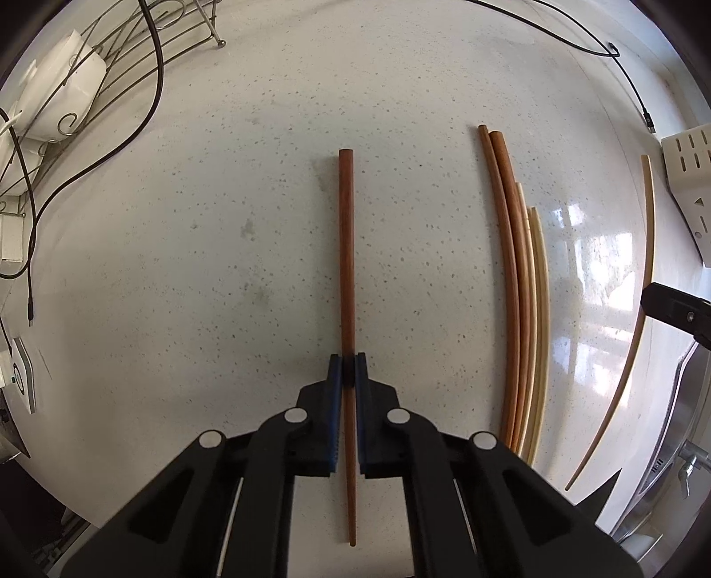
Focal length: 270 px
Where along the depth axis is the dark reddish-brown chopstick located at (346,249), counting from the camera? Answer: 12.0 centimetres
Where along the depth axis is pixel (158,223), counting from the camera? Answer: 12.1 centimetres
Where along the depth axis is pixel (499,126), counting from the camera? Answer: 11.6 centimetres
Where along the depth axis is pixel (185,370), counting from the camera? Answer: 12.9 centimetres
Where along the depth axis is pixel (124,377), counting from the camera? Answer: 13.0 centimetres
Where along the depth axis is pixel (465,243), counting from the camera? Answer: 12.2 centimetres
